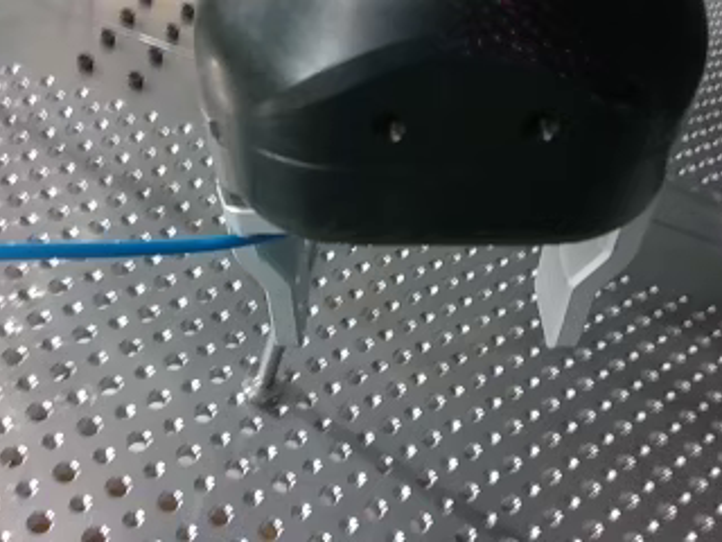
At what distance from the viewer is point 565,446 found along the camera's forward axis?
1.066 ft

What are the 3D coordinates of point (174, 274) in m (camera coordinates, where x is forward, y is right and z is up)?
(0.331, -0.089, -0.002)

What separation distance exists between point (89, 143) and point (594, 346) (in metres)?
0.29

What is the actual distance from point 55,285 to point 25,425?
2.76 inches

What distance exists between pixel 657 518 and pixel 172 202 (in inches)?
11.18

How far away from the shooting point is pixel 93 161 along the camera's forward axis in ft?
1.20

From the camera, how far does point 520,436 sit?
322mm

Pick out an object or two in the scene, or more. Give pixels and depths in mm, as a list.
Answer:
- post (269, 378): 290 mm

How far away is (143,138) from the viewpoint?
38.9cm

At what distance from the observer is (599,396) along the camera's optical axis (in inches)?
13.83

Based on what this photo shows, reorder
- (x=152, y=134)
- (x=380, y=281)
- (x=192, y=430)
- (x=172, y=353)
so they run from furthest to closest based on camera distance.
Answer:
(x=152, y=134) → (x=380, y=281) → (x=172, y=353) → (x=192, y=430)

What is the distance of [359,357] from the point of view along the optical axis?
328 mm

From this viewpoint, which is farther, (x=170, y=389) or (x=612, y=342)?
(x=612, y=342)

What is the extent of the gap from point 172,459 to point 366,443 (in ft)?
0.27

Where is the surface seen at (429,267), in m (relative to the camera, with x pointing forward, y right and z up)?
(0.383, 0.039, 0.002)

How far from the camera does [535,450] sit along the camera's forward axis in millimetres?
318

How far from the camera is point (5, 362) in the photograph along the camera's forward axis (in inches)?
11.07

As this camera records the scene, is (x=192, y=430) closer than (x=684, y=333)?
Yes
